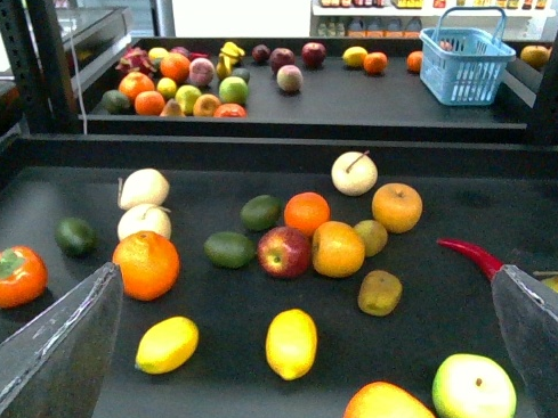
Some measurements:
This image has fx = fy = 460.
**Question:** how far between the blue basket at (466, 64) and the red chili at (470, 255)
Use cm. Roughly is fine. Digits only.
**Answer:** 76

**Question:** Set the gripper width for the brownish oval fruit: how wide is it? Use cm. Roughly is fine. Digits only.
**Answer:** 6

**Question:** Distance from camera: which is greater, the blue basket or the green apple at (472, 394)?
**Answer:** blue basket

